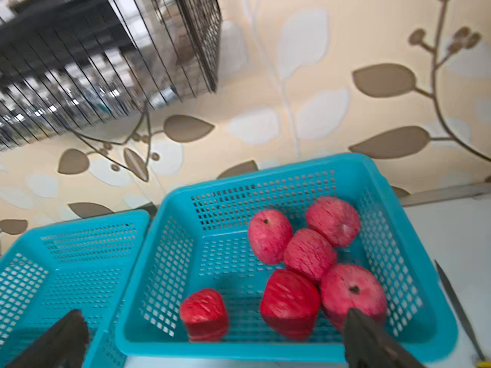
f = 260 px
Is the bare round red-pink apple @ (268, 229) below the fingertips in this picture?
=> No.
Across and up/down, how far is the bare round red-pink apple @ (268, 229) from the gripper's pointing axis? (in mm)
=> Move the gripper 88 mm right and 149 mm down.
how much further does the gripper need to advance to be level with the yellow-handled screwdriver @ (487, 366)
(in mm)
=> About 89 mm, forward only.
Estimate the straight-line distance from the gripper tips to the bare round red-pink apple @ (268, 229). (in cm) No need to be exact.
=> 31 cm, roughly.
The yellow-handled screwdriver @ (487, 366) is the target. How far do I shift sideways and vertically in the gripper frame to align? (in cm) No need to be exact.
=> It's 27 cm right and 18 cm down.
